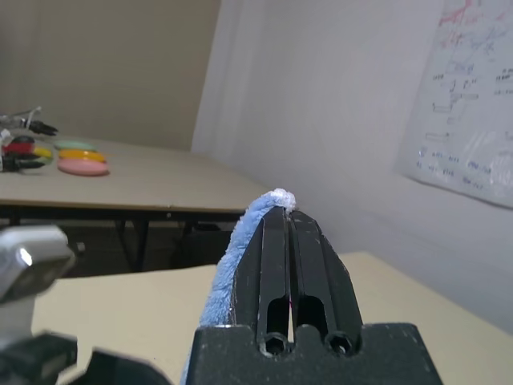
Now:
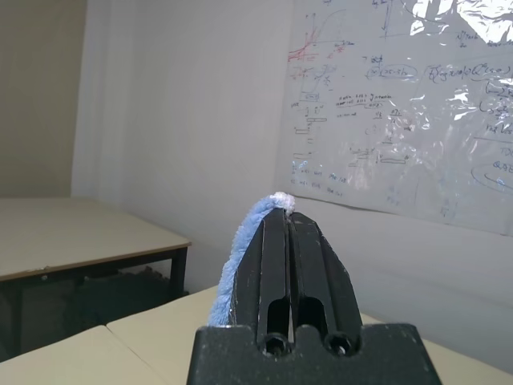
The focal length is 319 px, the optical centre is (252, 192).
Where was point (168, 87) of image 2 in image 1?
[294, 55]
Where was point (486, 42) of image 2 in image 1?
out of view
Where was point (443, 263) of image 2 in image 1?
out of view
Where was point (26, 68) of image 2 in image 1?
[170, 32]
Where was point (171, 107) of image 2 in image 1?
[294, 75]
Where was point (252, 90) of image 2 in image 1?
[387, 59]
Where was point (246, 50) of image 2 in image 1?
[388, 14]
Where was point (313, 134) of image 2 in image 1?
[455, 113]
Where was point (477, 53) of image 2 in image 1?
out of view
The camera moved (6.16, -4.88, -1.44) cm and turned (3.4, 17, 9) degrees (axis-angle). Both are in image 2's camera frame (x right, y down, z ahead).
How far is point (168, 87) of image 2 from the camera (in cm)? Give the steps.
Match in image 1: (294, 55)
Lens distortion: small
Corrected for the turn = (294, 55) rotated by (-3.4, -17, -9) degrees = (179, 78)
Shift in x = 179 - 168 = 11 px
Pixels from centre = 179 - 252 = -73 px
Depth = (focal length * move right - pixels from centre * move ahead) / shift = (319 * 6.16 - (-73) * (-1.44)) / 11 = (1965.04 - 105.12) / 11 = 1859.92 / 11 = 169.1 cm
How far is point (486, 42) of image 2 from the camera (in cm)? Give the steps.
Match in image 1: out of view, so can't triangulate
Depth by eye ≈ 88.8 cm
